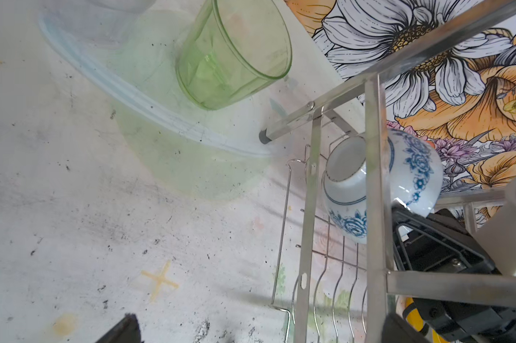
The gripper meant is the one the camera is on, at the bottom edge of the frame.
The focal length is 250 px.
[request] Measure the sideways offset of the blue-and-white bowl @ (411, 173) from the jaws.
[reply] Right 0.128 metres.
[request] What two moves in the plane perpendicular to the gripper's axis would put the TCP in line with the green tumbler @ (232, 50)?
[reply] Left 0.020 metres, up 0.092 metres.
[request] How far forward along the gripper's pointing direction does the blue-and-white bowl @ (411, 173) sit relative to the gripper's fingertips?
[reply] Approx. 0.129 metres.
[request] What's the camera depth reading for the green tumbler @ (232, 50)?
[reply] Approx. 0.180 metres.
